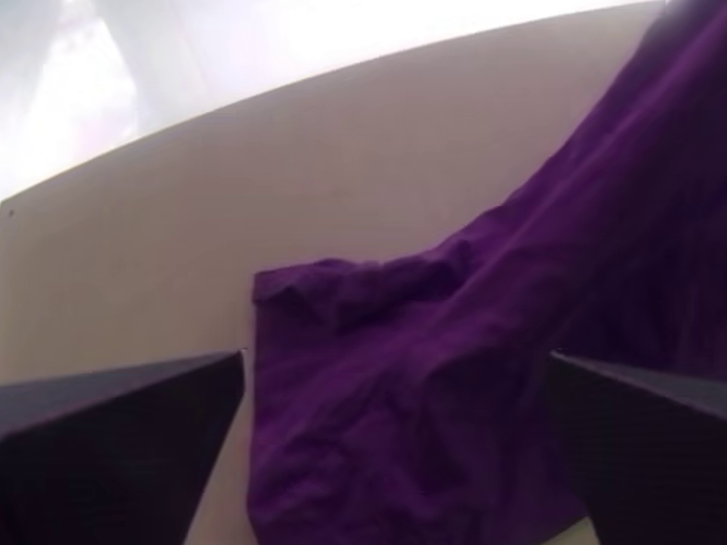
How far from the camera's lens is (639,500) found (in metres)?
0.07

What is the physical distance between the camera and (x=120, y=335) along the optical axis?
35.8cm

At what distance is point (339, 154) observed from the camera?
417mm

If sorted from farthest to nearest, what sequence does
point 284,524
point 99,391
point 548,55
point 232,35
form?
point 232,35 → point 548,55 → point 284,524 → point 99,391

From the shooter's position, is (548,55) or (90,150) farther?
(90,150)

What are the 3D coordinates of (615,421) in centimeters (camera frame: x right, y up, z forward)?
(4.2, -2.6, 7.8)

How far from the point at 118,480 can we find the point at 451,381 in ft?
0.70

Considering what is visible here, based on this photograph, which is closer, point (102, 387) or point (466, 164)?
point (102, 387)

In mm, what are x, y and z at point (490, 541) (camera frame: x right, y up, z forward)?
(65, -143, 240)

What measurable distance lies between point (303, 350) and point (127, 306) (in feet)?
0.51

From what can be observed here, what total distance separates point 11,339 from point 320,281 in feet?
0.94

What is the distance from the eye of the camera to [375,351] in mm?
301

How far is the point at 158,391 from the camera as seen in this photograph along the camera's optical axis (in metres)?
0.08

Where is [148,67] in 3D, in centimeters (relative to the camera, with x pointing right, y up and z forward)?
(-25.6, 23.5, 53.3)

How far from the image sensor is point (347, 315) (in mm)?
318

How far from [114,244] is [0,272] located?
14.2 cm

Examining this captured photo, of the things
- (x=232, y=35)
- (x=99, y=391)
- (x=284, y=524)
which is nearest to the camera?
(x=99, y=391)

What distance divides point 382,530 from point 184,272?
238mm

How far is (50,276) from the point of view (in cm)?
39.7

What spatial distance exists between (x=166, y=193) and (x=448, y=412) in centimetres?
30.5

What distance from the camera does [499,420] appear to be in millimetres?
260

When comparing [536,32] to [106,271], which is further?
[536,32]

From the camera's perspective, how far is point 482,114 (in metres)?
0.42
